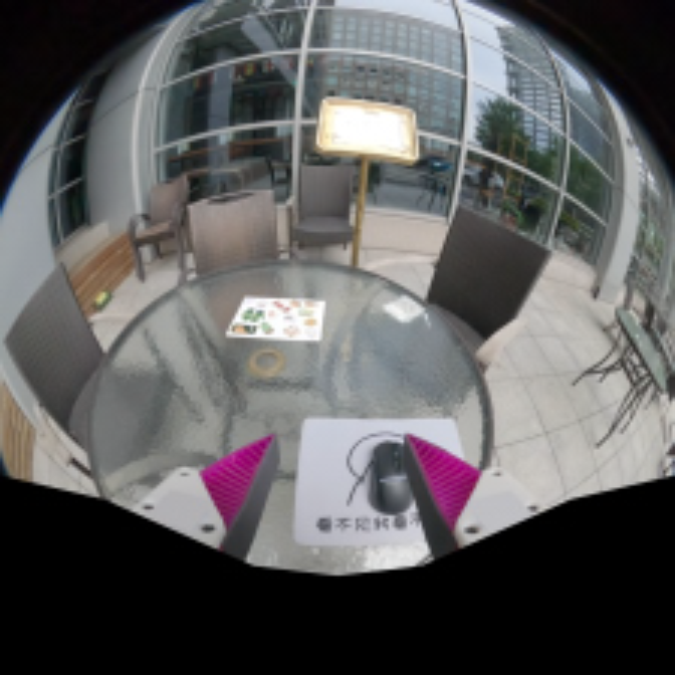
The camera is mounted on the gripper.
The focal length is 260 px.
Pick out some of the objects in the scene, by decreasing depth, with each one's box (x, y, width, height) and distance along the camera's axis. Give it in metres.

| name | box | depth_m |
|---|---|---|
| brown wicker chair | [289, 166, 67, 81] | 2.343 |
| brown wicker chair | [127, 175, 63, 105] | 2.164 |
| brown wicker chair | [187, 190, 93, 87] | 1.259 |
| brown wicker chair | [428, 208, 123, 160] | 1.053 |
| gold sign stand | [316, 96, 103, 172] | 0.848 |
| yellow tape ring | [247, 350, 39, 27] | 0.506 |
| white mouse pad | [295, 419, 169, 126] | 0.310 |
| black computer mouse | [368, 440, 45, 75] | 0.298 |

